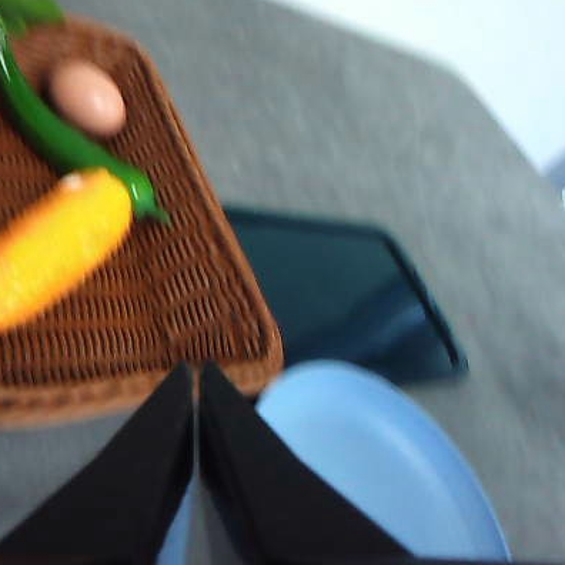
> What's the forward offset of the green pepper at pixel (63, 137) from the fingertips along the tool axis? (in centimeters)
30.3
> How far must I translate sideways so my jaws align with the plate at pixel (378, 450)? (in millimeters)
right 121
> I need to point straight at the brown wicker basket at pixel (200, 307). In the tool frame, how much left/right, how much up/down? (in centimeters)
right 0.1 and down 11.2
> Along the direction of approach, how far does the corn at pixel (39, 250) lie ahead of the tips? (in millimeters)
190
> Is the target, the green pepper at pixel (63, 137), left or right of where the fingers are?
left
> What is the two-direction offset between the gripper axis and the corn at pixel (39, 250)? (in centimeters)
left 7.9 and down 5.4
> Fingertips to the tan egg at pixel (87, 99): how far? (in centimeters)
34.8
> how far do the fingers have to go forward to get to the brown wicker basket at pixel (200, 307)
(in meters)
0.240
